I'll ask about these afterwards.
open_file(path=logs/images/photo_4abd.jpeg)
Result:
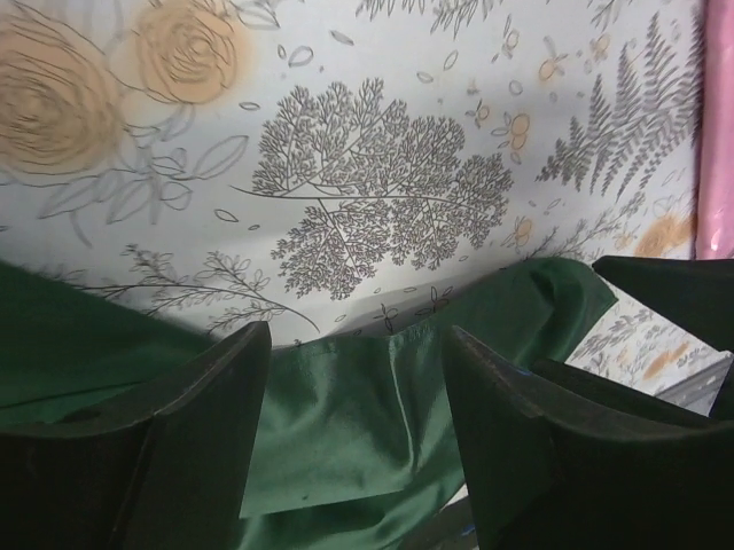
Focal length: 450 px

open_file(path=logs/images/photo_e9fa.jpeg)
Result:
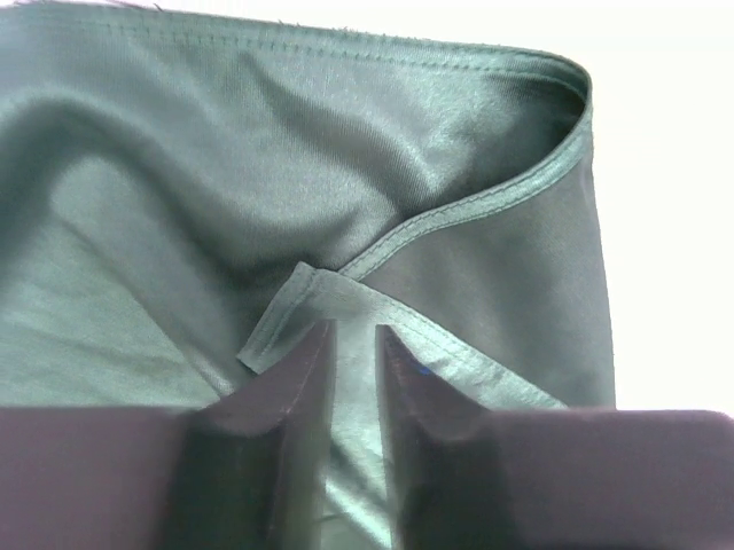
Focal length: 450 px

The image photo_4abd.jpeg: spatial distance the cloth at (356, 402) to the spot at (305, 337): 41 mm.
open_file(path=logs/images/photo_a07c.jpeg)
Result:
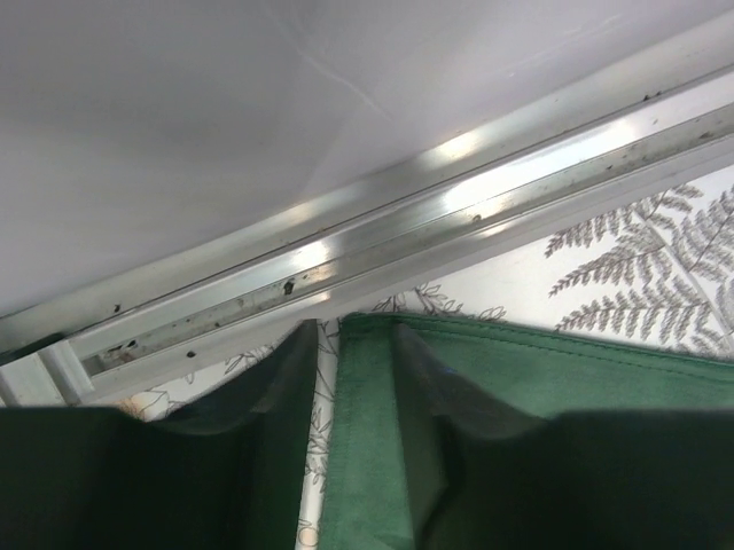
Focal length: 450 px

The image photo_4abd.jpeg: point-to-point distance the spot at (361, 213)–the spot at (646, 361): 414 mm.
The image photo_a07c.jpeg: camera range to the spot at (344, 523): 173 mm.
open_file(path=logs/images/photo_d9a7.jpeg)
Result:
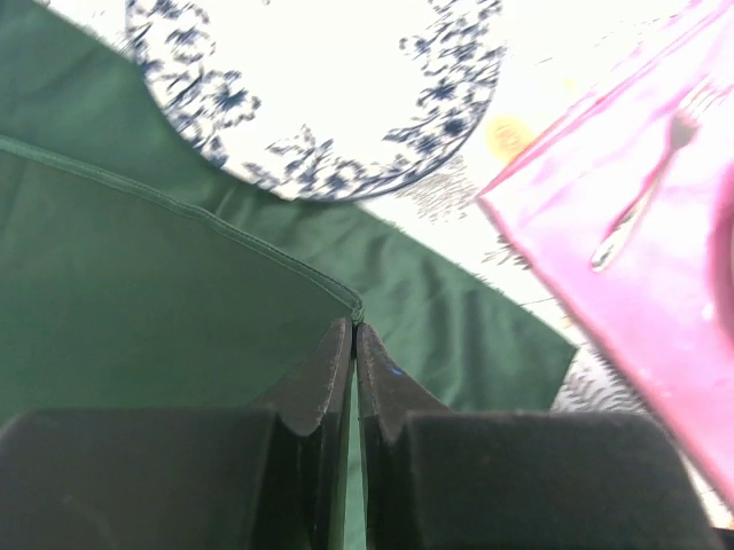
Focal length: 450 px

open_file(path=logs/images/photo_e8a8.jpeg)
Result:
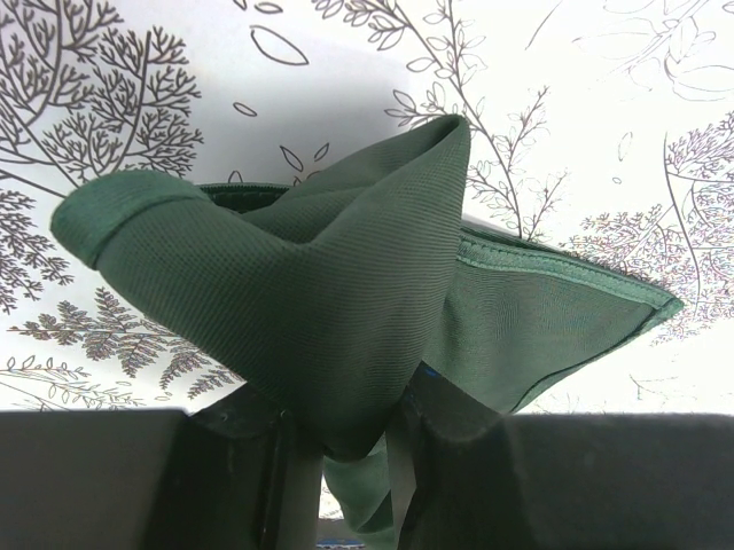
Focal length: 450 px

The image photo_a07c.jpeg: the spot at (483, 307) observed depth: 147 mm.
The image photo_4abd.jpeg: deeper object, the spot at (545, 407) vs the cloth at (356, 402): The cloth at (356, 402).
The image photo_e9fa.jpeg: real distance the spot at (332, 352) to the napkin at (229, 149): 67 mm.
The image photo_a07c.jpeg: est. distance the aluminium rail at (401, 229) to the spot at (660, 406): 104 mm.
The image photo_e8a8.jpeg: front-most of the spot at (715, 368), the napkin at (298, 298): The napkin at (298, 298).
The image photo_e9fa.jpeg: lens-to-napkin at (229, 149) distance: 132 mm.
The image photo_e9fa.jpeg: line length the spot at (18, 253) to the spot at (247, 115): 87 mm.
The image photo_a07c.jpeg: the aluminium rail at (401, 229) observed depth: 163 mm.
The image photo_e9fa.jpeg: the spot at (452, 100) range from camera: 130 mm.
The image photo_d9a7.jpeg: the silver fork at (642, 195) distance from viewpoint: 306 mm.
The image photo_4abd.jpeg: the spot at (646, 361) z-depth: 454 mm.
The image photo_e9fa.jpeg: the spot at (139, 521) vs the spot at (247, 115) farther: The spot at (247, 115).
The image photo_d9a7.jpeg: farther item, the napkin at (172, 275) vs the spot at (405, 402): The napkin at (172, 275).
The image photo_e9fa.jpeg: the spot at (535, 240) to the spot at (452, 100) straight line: 54 mm.
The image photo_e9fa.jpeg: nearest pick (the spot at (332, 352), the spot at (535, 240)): The spot at (332, 352).
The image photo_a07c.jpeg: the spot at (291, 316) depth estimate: 170 mm.
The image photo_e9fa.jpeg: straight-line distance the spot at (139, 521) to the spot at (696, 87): 173 mm.
